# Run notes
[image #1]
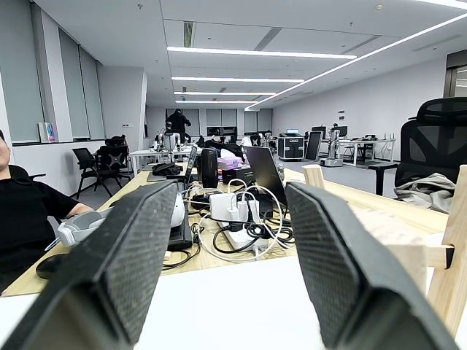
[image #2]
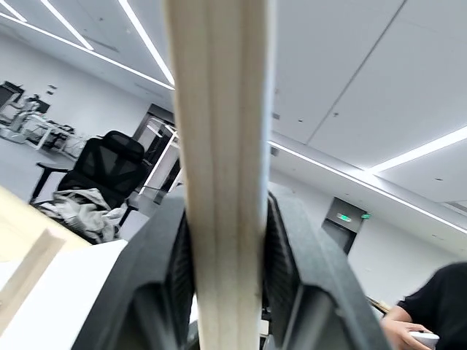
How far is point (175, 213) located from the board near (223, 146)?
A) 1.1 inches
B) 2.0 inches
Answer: A
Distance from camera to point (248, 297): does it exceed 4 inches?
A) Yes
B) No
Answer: B
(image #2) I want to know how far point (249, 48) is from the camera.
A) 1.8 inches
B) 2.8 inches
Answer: A
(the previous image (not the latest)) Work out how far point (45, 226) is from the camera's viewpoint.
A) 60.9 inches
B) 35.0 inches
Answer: B
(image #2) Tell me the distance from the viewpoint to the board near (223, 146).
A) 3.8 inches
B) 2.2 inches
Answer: B
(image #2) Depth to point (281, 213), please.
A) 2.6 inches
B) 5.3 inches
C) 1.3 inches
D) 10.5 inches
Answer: A
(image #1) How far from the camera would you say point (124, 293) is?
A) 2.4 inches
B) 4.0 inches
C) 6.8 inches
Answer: A
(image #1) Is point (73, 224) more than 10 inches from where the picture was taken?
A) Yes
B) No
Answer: A
